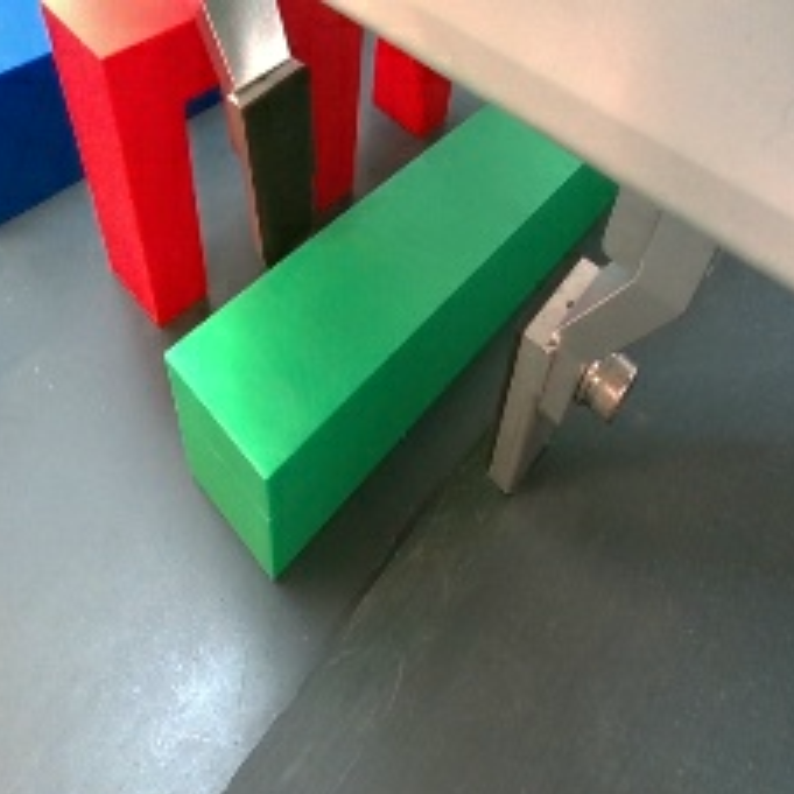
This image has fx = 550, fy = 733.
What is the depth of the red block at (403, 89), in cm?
22.9
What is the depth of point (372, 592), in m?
0.133
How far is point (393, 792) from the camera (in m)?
0.090
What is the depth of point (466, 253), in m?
0.154
